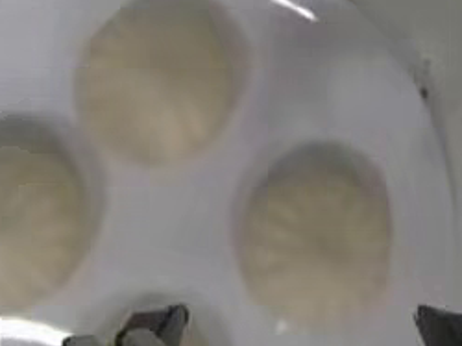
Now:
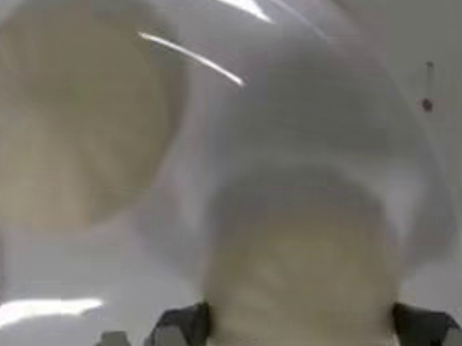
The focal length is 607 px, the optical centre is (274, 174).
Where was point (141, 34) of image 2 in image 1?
[218, 26]
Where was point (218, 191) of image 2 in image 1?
[265, 147]
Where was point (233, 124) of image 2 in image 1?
[279, 98]
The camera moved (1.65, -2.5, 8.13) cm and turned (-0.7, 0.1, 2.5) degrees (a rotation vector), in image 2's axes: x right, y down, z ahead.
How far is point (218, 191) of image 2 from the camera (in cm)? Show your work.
In image 1: (265, 147)
Lens distortion: small
With the camera's turn undone = (265, 147) rotated by (0.7, -0.1, -2.5) degrees = (263, 140)
Disparity in y = 140 - 191 = -51 px
Pixels from centre = 140 - 174 = -34 px
Depth = (focal length * move down - pixels from centre * move ahead) / disparity = (607 * (-2.5) - (-34) * 8.13) / (-51) = (-1517.5 - (-276.42)) / (-51) = -1241.08 / (-51) = 24.3 cm
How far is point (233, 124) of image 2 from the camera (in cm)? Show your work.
In image 1: (279, 98)
Lens distortion: small
With the camera's turn undone = (279, 98) rotated by (0.7, -0.1, -2.5) degrees = (274, 90)
Disparity in x = 274 - 233 = 41 px
Pixels from centre = 274 - 274 = 0 px
Depth = (focal length * move right - pixels from centre * move ahead) / disparity = (607 * 1.65 - 0 * 8.13) / 41 = (1001.55 - 0) / 41 = 1001.55 / 41 = 24.4 cm
